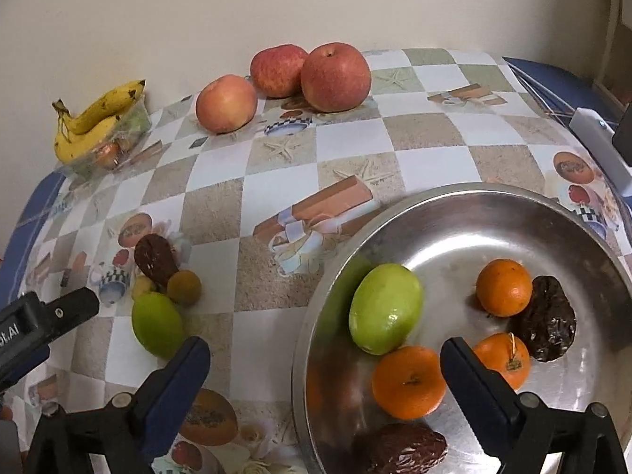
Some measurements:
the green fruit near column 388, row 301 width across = 3.6 centimeters
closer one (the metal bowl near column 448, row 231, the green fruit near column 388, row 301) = The green fruit
